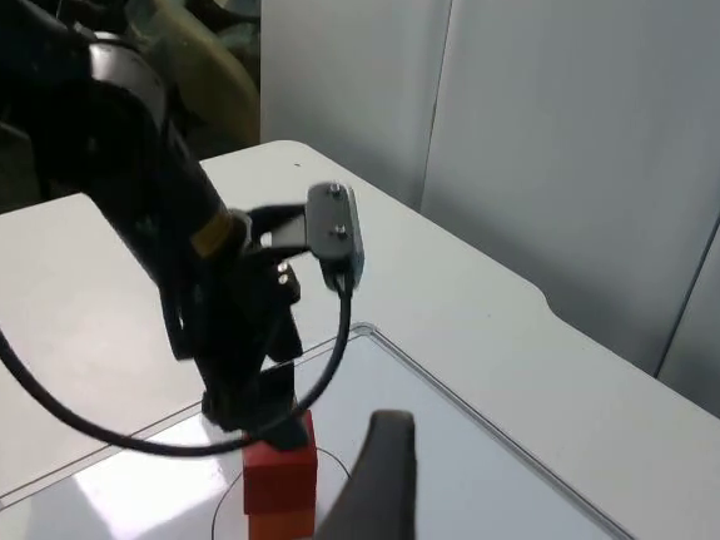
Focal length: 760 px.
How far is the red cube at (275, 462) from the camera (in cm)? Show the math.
Physical size ≈ 4.8 cm
Opposite edges: (244, 464), (317, 461)
Size in the image = √((317 - 244)² + (464 - 461)²) = 73 px
Depth = focal length · physical size / size in the image = 760 · 4.8 / 73 = 50.0 cm
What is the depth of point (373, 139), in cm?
112.2
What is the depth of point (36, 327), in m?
0.744
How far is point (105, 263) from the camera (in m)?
0.844
